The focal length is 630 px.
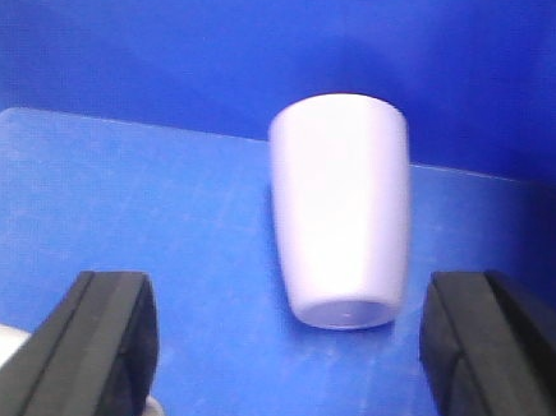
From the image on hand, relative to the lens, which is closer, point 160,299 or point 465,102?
point 465,102

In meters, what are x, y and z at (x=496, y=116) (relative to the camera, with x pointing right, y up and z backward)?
(0.118, 0.049, -0.338)

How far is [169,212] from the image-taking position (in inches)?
15.63

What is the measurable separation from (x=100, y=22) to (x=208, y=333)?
190 mm

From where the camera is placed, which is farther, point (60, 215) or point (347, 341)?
point (60, 215)

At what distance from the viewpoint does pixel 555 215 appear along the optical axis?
357mm

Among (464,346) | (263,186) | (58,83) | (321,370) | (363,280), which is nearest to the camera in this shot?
(464,346)

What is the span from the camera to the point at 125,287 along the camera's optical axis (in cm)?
11.5

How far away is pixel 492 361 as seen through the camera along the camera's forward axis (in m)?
0.09

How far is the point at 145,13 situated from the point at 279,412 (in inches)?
8.83

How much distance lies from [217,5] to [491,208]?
0.631 feet

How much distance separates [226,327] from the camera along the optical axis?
35.0 centimetres

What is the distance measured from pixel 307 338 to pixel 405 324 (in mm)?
52

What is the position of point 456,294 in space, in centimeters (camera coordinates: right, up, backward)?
(2.9, -1.4, -10.4)

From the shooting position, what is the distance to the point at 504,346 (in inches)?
3.66

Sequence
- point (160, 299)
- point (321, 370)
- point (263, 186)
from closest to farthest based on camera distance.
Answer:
point (321, 370) < point (160, 299) < point (263, 186)

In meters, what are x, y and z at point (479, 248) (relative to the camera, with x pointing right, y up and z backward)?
(0.112, -0.022, -0.353)

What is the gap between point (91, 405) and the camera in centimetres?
9.1

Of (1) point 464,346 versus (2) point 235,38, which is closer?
(1) point 464,346

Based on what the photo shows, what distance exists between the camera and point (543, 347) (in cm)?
8.8

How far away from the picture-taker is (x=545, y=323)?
0.09 metres

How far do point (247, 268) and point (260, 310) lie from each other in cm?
2.7

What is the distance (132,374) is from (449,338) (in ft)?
0.17
